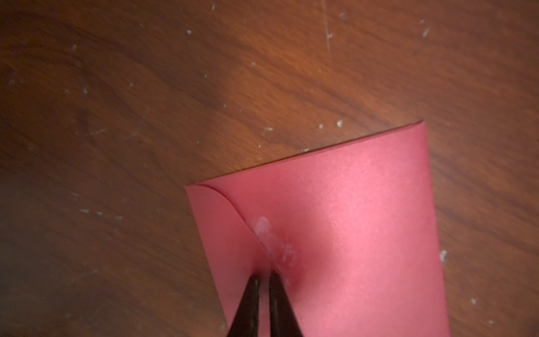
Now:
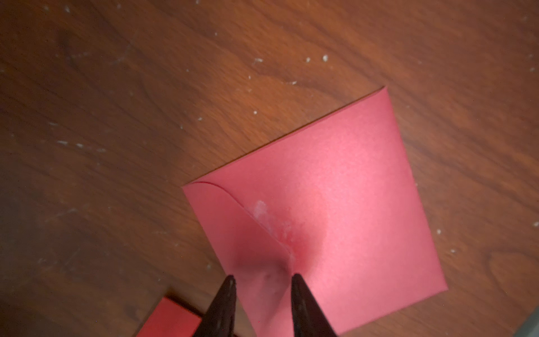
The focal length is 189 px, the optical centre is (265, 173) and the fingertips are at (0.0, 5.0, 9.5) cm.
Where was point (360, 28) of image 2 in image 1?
[377, 91]
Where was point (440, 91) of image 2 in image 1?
[472, 153]
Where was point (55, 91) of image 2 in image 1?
[75, 165]
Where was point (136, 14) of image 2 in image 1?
[148, 91]
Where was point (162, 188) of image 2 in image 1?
[176, 253]
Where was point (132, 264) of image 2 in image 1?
[149, 322]
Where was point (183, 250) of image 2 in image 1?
[197, 311]
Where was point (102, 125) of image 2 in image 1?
[119, 195]
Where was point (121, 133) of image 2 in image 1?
[137, 202]
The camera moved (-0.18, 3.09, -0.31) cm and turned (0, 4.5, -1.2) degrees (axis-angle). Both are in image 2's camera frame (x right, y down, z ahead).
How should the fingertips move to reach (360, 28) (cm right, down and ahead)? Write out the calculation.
Same point in image 1: (377, 91)
Lens distortion: small
Without the rotation = (377, 91) rotated by (0, -4.5, 1.2) degrees = (359, 97)
Parallax in y = 97 - 28 = 69 px
Pixels from centre = 97 - 173 = -76 px
Depth = (focal length × move down - pixels from centre × move ahead) / parallax = (189 × 3.09 - (-76) × (-0.31)) / 69 = (584.01 - 23.56) / 69 = 560.45 / 69 = 8.1 cm
Right of the camera ≈ 4.1 cm
Down from the camera ≈ -5.8 cm
Offset = (right, down, depth) - fingertips = (4.1, -5.8, 8.1) - (0.0, 5.0, 9.5) = (4.1, -10.8, -1.4) cm
Between the fingers? no
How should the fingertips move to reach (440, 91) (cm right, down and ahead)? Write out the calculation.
Same point in image 1: (472, 153)
Lens distortion: small
Without the rotation = (472, 153) rotated by (0, -4.5, 1.2) degrees = (442, 158)
Parallax in y = 158 - 91 = 67 px
Pixels from centre = 158 - 173 = -15 px
Depth = (focal length × move down - pixels from centre × move ahead) / parallax = (189 × 3.09 - (-15) × (-0.31)) / 67 = (584.01 - 4.65) / 67 = 579.36 / 67 = 8.6 cm
Right of the camera ≈ 8.0 cm
Down from the camera ≈ -3.5 cm
Offset = (right, down, depth) - fingertips = (8.0, -3.5, 8.6) - (0.0, 5.0, 9.5) = (8.0, -8.5, -0.9) cm
Between the fingers? no
